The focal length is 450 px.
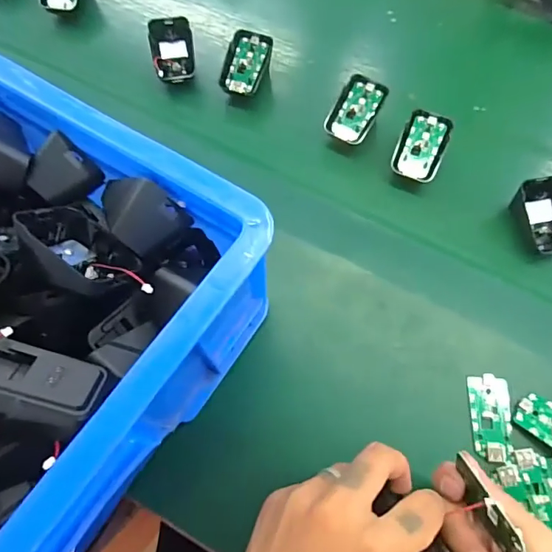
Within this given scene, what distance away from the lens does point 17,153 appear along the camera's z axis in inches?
11.72

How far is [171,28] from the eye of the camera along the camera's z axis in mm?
491

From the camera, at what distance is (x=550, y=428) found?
33.4 centimetres

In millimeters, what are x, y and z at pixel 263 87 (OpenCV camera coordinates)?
(-13, -211, 500)

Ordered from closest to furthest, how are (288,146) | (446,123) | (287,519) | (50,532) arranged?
1. (50,532)
2. (287,519)
3. (446,123)
4. (288,146)

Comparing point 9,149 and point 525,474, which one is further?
point 525,474

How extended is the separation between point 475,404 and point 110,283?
0.288 metres

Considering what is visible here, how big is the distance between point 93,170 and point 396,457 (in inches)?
10.69

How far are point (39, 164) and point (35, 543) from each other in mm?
221

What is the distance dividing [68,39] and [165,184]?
40.4 centimetres

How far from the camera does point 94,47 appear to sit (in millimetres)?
565

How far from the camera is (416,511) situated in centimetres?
22.3

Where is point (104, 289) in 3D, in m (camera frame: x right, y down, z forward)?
(-0.097, 0.008, 0.263)

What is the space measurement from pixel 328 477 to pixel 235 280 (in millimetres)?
122

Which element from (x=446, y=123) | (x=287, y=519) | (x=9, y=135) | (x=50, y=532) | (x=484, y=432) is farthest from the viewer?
(x=446, y=123)

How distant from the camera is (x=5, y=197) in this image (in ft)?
1.001

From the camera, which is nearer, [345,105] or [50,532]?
[50,532]

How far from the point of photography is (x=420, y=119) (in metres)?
0.433

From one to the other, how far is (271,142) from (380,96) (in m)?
0.121

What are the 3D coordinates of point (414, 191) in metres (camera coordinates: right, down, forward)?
(0.139, -0.085, 0.439)

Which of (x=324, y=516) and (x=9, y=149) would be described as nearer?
(x=324, y=516)

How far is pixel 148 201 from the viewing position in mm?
282

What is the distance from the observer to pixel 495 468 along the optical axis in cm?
33.0
